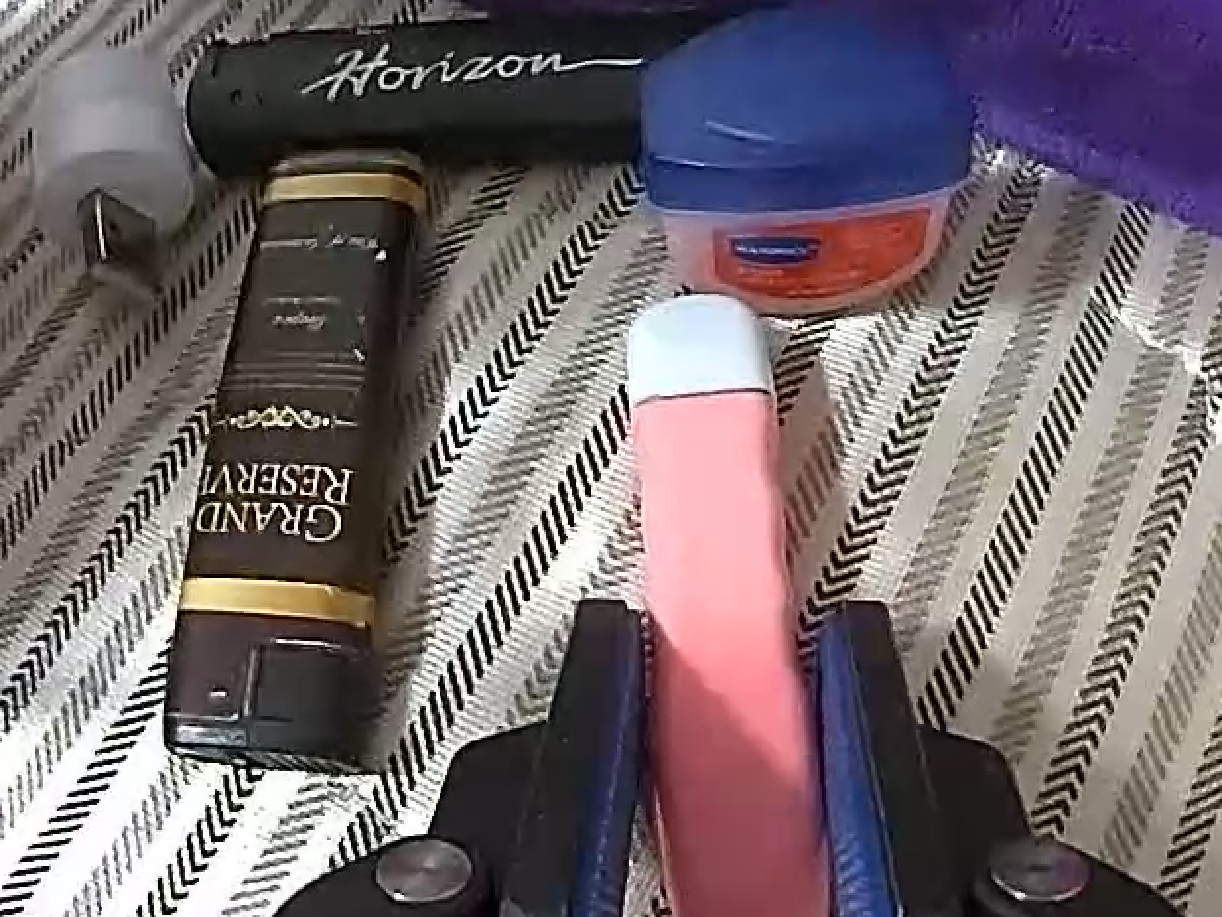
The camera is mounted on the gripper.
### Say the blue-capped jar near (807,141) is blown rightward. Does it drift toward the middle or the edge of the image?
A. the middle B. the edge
B. the edge

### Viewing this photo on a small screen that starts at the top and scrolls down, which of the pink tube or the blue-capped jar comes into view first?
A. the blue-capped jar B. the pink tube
A. the blue-capped jar

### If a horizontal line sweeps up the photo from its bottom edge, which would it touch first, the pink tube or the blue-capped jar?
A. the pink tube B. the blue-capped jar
A. the pink tube

